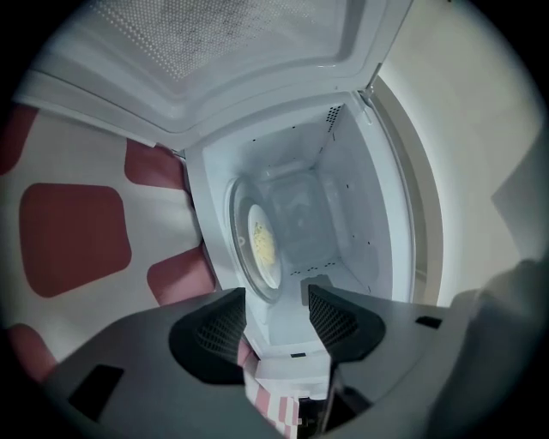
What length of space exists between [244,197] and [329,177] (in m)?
0.20

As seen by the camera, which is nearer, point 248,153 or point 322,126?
point 322,126

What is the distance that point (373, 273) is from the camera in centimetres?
16.4

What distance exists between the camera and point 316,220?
37.1 cm

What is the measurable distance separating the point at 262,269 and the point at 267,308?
2.89 inches

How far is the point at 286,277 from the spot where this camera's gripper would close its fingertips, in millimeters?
250

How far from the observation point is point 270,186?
1.230ft

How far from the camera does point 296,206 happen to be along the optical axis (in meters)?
0.38

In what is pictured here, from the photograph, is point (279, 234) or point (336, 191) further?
point (279, 234)

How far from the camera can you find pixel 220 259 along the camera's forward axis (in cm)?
13.6

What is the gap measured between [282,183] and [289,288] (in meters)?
0.29

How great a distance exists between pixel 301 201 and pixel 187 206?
298mm

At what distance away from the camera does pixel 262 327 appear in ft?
0.51

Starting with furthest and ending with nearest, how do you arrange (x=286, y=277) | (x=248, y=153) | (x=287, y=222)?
(x=287, y=222), (x=286, y=277), (x=248, y=153)

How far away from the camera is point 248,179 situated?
0.26 m

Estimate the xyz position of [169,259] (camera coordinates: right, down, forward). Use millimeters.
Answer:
(-107, 37, 106)

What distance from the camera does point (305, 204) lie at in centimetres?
37.2

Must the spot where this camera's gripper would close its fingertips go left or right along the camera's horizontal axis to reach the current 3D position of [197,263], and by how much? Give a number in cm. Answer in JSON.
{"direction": "left", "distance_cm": 10.3}

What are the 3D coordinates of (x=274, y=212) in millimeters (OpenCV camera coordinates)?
(-4, -31, 387)

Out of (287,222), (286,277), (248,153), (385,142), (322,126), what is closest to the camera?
(385,142)

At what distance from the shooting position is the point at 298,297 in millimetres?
240

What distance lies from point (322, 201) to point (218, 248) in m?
0.31

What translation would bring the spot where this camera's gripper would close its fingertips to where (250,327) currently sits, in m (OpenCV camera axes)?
(-0.042, 0.091, 0.037)

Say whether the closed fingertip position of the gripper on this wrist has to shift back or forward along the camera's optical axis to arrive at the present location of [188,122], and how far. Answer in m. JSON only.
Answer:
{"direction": "back", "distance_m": 0.020}

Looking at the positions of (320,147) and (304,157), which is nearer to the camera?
(320,147)

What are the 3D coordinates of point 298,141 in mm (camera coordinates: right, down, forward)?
(42, -149, 214)
